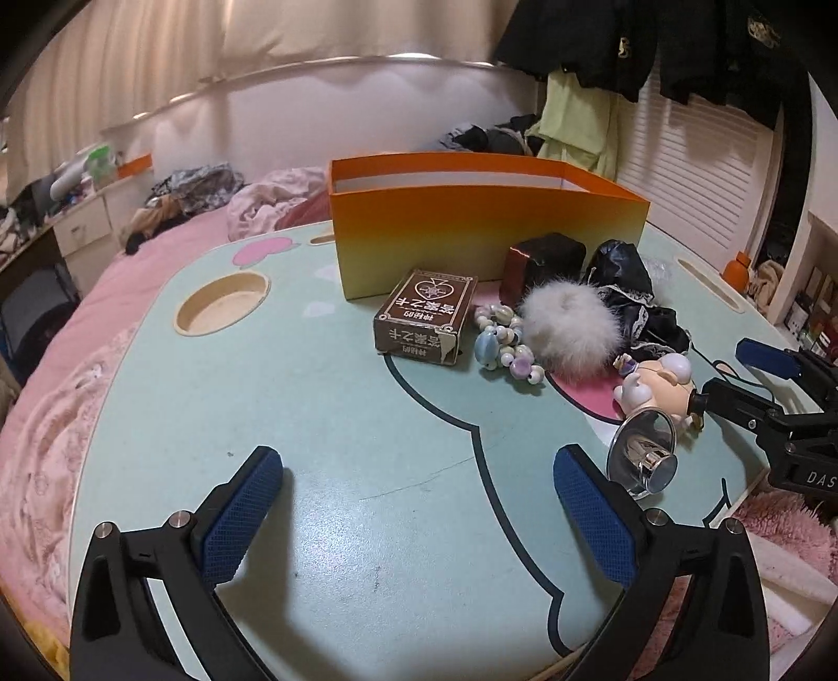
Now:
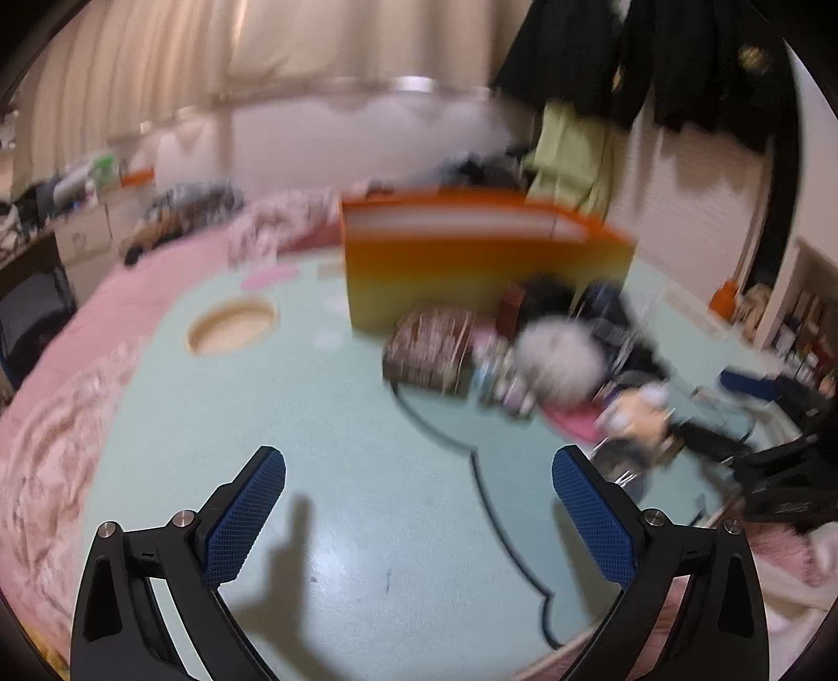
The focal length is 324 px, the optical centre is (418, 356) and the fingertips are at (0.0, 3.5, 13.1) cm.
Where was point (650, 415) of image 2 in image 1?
[671, 389]
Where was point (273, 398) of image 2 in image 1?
[259, 375]
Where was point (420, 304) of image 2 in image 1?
[415, 268]
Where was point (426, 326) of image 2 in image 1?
[421, 293]
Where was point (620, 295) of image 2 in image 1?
[634, 257]
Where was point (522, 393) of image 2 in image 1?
[529, 363]
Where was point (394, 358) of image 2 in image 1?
[387, 328]
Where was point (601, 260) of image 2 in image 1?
[612, 220]
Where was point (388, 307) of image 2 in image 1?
[382, 272]
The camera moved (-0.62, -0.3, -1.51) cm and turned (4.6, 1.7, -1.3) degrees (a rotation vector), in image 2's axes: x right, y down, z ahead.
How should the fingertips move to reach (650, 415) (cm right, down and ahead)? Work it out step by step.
Match in image 1: (671, 389)
Lens distortion: too large to triangulate
Depth: about 12.0 cm
Right of the camera: about 10.8 cm
Down from the camera: about 2.7 cm
Offset = (right, down, depth) - fingertips = (10.8, 2.7, 12.0) - (0.0, 3.5, 13.1) = (10.8, -0.8, -1.1) cm
Between the fingers? no
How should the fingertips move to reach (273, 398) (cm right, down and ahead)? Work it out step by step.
Match in image 1: (259, 375)
Lens distortion: small
Without the rotation = (259, 375) rotated by (-4.6, -1.7, 1.3) degrees = (245, 398)
Shift in x = 245 - 273 = -28 px
Pixels from centre = 245 - 418 = -173 px
Depth = (focal length * move right - pixels from centre * move ahead) / shift = (324 * (-0.62) - (-173) * (-1.51)) / (-28) = (-200.88 - 261.23) / (-28) = -462.11 / (-28) = 16.5 cm
Right of the camera: about -8.0 cm
Down from the camera: about 2.3 cm
Offset = (right, down, depth) - fingertips = (-8.0, 2.3, 16.5) - (0.0, 3.5, 13.1) = (-8.0, -1.2, 3.4) cm
Between the fingers? no
